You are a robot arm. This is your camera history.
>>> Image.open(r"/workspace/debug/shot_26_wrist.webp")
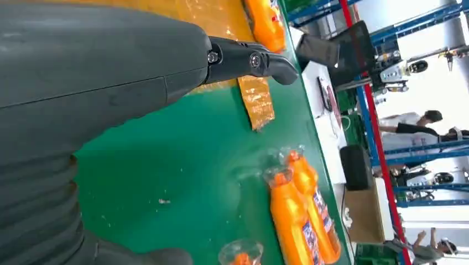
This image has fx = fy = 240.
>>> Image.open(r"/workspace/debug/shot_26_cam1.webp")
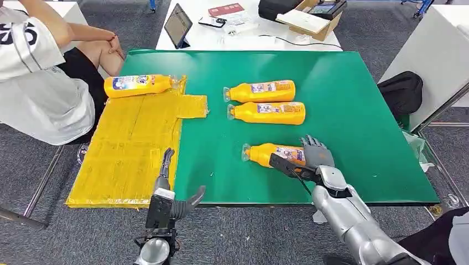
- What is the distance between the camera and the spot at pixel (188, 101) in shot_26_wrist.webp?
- 36.3 cm
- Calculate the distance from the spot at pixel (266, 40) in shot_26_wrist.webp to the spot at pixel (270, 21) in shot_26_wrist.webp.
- 4.5 cm
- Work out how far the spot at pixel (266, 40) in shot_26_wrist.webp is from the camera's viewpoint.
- 57.7 cm
